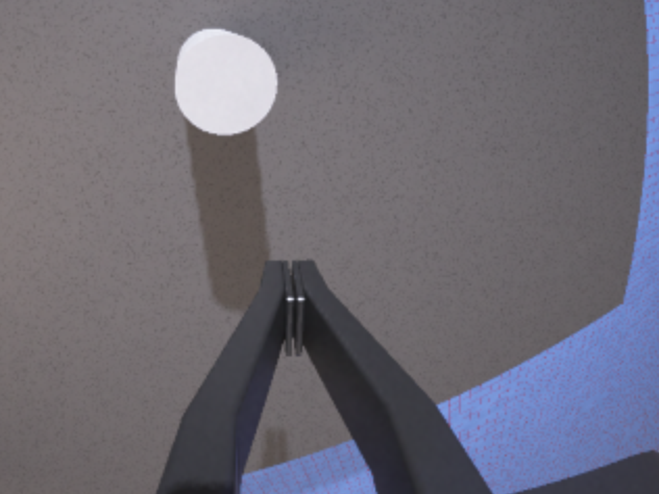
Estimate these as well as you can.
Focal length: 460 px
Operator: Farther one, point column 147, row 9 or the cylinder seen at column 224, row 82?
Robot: point column 147, row 9
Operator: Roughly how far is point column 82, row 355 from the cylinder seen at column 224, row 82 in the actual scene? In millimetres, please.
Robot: about 246 millimetres
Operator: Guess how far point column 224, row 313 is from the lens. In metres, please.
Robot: about 0.318 metres
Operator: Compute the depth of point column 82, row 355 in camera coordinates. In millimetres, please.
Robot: about 301 millimetres
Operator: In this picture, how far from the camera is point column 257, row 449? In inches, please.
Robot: about 15.9 inches
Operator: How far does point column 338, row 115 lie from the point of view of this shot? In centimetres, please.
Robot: about 27.3 centimetres
